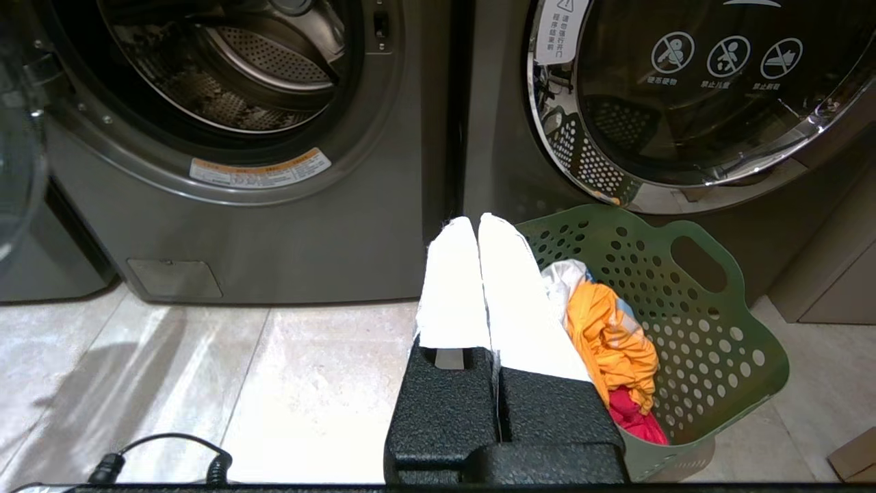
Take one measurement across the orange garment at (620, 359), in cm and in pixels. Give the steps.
Physical size ≈ 26.0 cm
Edge pixels: (581, 283), (648, 412)
Size in pixels = sqrt((648 - 581)^2 + (412 - 283)^2) = 145 px
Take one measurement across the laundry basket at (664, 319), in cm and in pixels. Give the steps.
Physical size ≈ 37.1 cm
Edge pixels: (614, 208), (716, 433)
Size in pixels = sqrt((716 - 614)^2 + (433 - 208)^2) = 247 px
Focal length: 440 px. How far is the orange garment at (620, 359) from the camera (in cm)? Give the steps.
Depth = focal length * physical size / size in pixels = 440 * 26.0 / 145 = 78.9 cm
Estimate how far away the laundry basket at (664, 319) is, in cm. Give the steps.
Depth = focal length * physical size / size in pixels = 440 * 37.1 / 247 = 66.1 cm
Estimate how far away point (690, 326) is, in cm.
68.0
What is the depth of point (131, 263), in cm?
83.0
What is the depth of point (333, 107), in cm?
67.0
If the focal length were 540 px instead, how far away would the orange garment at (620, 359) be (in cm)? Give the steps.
Depth = focal length * physical size / size in pixels = 540 * 26.0 / 145 = 96.8 cm
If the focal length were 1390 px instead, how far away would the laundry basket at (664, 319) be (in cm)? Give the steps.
Depth = focal length * physical size / size in pixels = 1390 * 37.1 / 247 = 208.8 cm
